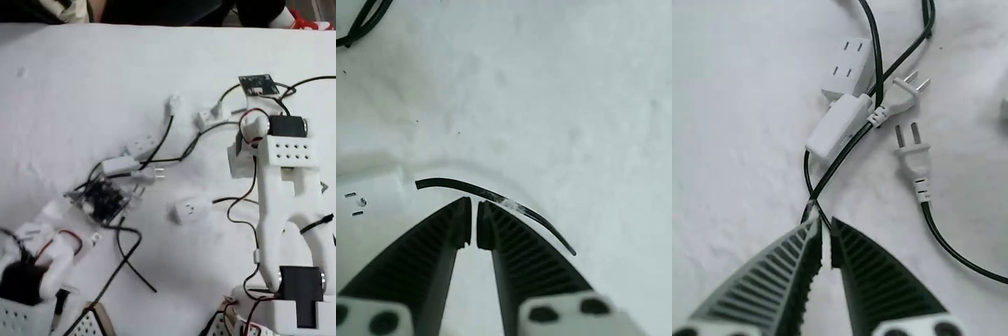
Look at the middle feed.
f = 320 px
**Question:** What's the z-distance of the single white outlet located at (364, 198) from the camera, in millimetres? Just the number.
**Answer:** 201

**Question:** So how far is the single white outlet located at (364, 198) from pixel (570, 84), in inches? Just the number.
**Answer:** 5.7

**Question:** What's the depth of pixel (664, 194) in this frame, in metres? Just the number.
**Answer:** 0.210

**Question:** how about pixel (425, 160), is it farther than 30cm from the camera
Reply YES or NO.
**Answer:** NO.

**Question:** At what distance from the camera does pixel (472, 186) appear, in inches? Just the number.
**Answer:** 7.8

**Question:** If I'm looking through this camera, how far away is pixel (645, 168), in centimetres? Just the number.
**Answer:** 20.3

